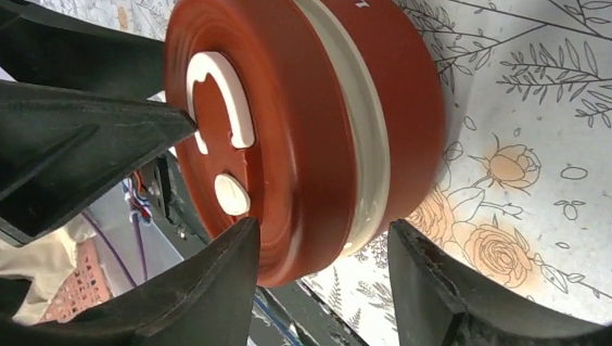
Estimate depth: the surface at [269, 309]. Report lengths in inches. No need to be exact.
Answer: About 14 inches
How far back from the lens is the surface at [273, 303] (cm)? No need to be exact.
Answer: About 36 centimeters
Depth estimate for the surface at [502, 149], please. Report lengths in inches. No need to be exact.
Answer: About 6 inches
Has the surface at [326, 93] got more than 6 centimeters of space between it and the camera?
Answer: Yes
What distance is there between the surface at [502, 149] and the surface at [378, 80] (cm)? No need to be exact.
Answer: About 5 centimeters
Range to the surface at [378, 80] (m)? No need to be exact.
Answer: About 0.15 meters
